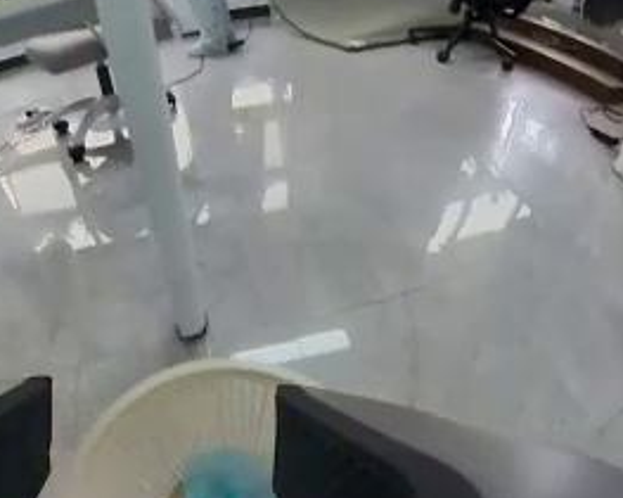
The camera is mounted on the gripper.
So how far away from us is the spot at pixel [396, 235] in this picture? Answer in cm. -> 89.8 centimeters
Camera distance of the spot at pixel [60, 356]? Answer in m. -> 0.553 meters
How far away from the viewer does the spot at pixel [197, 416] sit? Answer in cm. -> 34.6 centimeters
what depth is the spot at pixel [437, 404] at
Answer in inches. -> 24.2 inches
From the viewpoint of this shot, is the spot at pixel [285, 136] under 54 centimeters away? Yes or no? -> no
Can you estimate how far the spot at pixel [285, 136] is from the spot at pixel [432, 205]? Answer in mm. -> 528 millimeters
